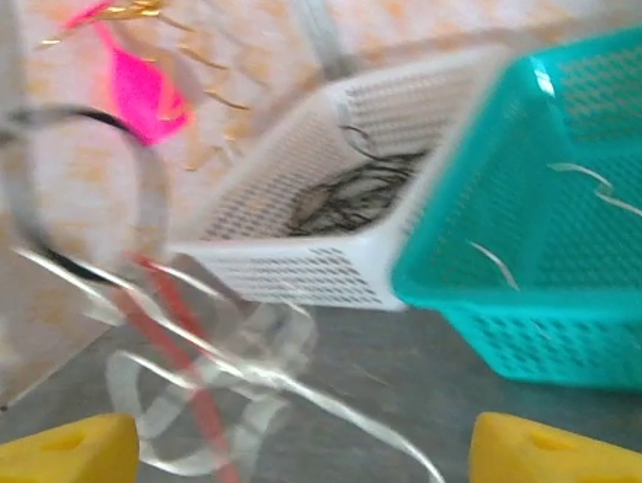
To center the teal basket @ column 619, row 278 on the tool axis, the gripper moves 222 mm to the right and 134 mm down.
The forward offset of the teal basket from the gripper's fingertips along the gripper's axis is 273 mm.
